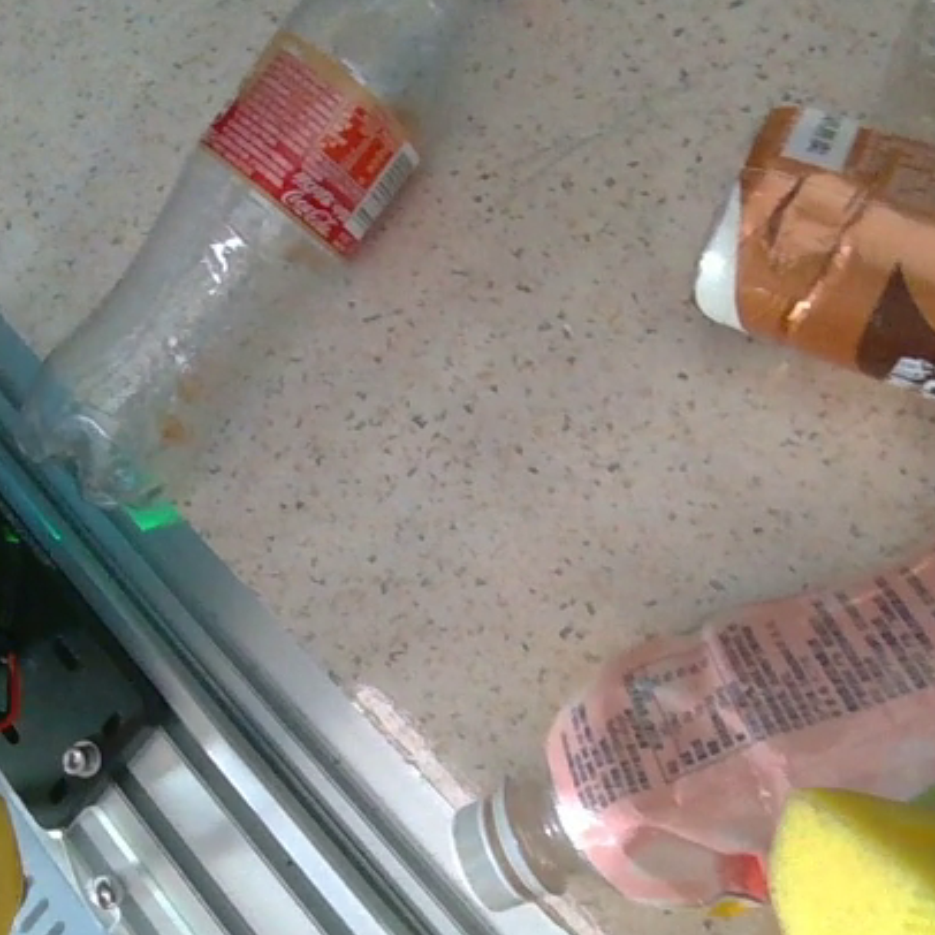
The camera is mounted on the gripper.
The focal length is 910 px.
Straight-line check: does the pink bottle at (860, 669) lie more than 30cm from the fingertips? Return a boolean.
False
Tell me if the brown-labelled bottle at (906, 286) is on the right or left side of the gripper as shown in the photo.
right
